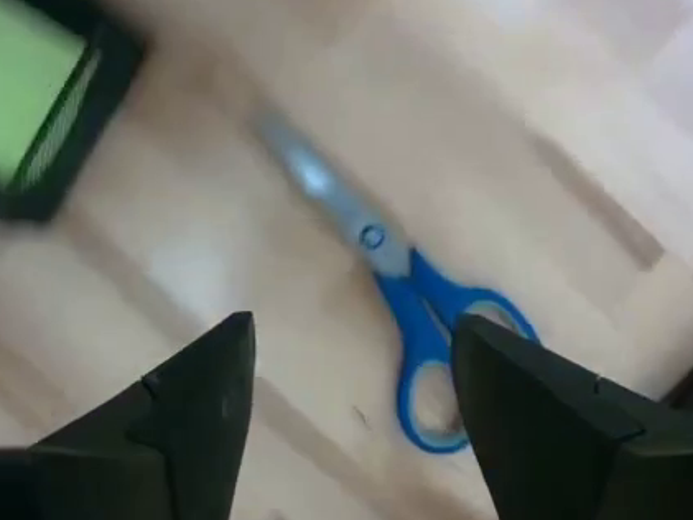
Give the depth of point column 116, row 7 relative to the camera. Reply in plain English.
24.3 centimetres or so.
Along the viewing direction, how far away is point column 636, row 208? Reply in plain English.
25.9 centimetres, roughly.
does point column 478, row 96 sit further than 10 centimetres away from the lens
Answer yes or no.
Yes
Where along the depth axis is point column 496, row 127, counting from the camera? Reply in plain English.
25.4 centimetres, roughly.
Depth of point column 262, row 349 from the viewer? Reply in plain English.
About 25.7 centimetres.
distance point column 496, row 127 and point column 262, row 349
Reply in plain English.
Roughly 15.3 centimetres in a straight line.
